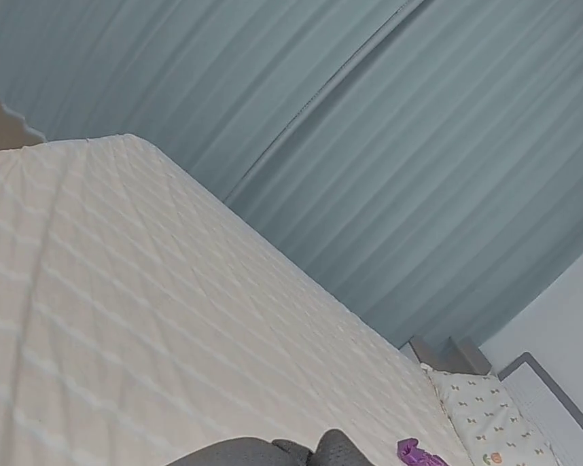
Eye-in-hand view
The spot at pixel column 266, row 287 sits 3.3 feet from the camera.
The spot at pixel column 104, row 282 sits 1.8 feet from the camera.
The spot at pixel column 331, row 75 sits 5.1 feet from the camera.
